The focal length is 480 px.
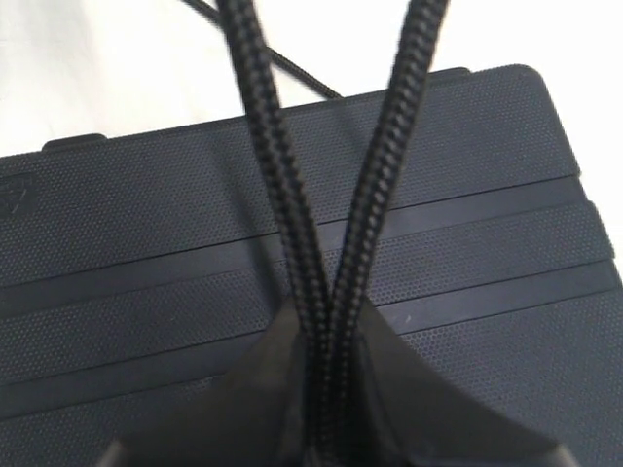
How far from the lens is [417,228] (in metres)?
0.176

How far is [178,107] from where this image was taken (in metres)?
0.282

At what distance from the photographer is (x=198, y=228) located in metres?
0.175

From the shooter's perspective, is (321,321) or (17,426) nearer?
(321,321)

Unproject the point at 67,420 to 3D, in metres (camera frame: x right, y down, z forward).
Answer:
(-0.078, 0.066, 0.155)

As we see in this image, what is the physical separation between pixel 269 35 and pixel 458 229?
0.618 feet

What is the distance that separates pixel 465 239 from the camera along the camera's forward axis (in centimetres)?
17.6

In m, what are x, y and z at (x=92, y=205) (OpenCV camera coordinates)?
(-0.079, -0.003, 0.176)

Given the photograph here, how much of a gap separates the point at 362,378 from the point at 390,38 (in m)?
0.268

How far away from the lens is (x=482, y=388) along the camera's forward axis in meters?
0.162

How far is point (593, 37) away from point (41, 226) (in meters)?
0.331

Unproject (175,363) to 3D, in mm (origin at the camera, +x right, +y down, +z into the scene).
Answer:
(-45, 50, 162)

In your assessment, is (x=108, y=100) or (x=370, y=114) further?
(x=108, y=100)

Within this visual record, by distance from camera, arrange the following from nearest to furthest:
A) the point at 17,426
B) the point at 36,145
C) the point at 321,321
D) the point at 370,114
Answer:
the point at 321,321 < the point at 17,426 < the point at 370,114 < the point at 36,145

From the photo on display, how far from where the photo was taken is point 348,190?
0.589ft

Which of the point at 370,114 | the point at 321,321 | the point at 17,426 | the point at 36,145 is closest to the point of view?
the point at 321,321

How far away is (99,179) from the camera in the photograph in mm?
179

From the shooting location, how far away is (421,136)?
18.6 centimetres

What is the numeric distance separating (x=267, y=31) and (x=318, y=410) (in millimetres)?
258

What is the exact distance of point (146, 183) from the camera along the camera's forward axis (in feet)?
0.589

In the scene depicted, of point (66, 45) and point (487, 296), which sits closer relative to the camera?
point (487, 296)

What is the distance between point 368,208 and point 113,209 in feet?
0.408

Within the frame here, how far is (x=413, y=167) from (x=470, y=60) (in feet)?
0.505
